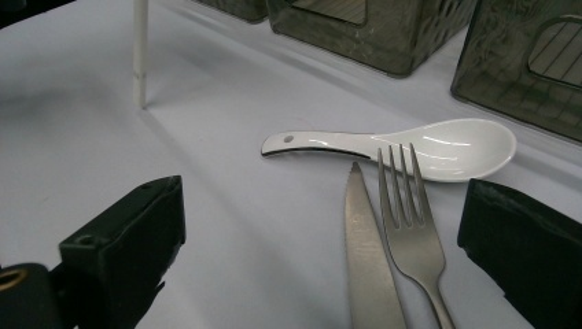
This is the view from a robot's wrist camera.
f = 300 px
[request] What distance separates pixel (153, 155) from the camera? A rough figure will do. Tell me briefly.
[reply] Close to 21cm.
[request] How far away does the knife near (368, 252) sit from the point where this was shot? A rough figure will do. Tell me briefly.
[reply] Roughly 14cm from the viewpoint.
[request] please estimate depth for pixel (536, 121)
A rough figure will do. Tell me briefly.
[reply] About 17cm.
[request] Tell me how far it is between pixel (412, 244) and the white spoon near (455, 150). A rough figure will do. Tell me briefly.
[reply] Roughly 6cm.
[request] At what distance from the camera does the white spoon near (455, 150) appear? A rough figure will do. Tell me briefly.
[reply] Estimated at 16cm.
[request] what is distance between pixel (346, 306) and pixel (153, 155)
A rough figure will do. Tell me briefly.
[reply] My estimate is 16cm.
